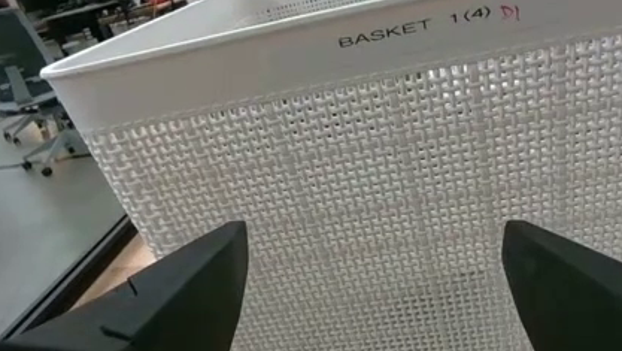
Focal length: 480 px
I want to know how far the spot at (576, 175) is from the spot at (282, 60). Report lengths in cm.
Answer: ~10.1 cm.
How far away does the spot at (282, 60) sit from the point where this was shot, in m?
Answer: ~0.145 m.
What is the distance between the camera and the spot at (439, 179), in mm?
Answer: ~162 mm.
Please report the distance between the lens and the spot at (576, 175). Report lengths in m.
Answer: ~0.153 m.
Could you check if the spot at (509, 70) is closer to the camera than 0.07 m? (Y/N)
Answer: N.
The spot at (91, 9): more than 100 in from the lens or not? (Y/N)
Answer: Y.
